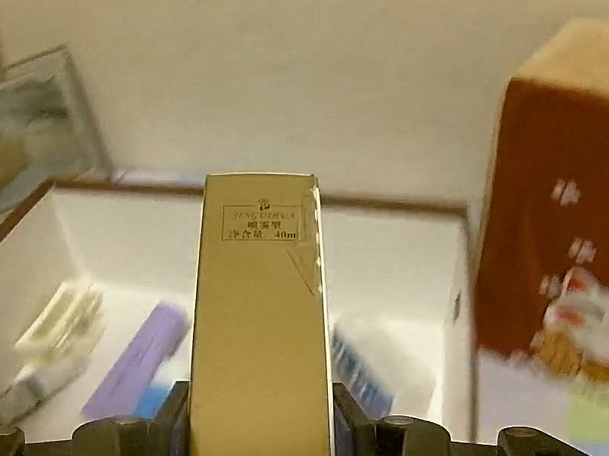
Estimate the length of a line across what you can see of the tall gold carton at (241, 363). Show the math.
Physical span ≈ 3.2 cm
Edge pixels: (191, 363), (329, 363)
Span in pixels = 329 − 191 = 138 px
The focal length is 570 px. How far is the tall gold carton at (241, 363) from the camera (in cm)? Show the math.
Depth = focal length × physical span ÷ span in pixels = 570 × 3.2 ÷ 138 = 13.2 cm
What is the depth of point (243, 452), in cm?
11.6
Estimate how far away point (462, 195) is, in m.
0.586
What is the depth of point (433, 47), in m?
0.501
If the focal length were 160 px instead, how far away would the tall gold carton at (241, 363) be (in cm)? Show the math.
Depth = focal length × physical span ÷ span in pixels = 160 × 3.2 ÷ 138 = 3.7 cm
